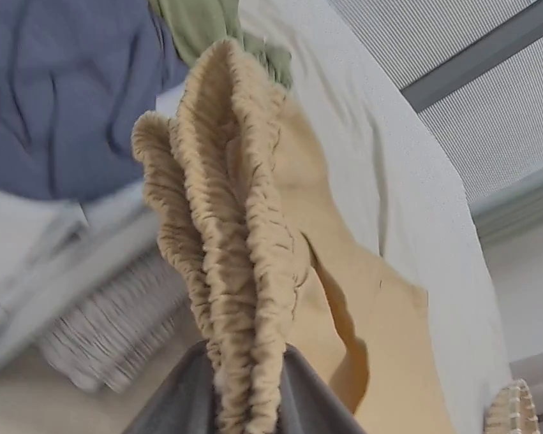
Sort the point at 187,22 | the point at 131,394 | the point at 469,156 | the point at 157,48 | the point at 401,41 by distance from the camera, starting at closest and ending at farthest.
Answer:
the point at 131,394 < the point at 157,48 < the point at 187,22 < the point at 401,41 < the point at 469,156

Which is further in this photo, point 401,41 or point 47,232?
point 401,41

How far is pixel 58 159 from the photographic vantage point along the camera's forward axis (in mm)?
135

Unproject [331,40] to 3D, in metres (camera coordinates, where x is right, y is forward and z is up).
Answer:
(0.147, 0.697, 0.404)

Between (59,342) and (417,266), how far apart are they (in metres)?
0.515

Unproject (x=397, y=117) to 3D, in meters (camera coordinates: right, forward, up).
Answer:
(0.369, 0.901, 0.278)

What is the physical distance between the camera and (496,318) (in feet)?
3.219

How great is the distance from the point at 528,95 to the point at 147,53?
183.5 cm

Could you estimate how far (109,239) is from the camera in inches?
5.44

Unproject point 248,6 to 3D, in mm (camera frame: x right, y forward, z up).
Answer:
(-28, 420, 304)

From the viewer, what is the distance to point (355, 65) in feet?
2.561

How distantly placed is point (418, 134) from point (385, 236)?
75.0cm

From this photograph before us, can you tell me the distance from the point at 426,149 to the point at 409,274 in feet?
2.444

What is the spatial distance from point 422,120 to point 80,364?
5.663 ft

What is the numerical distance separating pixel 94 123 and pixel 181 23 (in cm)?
12.7

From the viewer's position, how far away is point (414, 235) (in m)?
0.562

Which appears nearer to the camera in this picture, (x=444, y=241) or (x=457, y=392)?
(x=457, y=392)

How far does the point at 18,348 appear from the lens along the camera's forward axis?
0.107 m

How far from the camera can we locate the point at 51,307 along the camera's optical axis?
0.115 m

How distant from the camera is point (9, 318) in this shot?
0.104m

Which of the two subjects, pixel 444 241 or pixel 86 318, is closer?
pixel 86 318

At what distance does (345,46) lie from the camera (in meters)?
0.798

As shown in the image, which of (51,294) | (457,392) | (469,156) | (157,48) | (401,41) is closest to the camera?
(51,294)
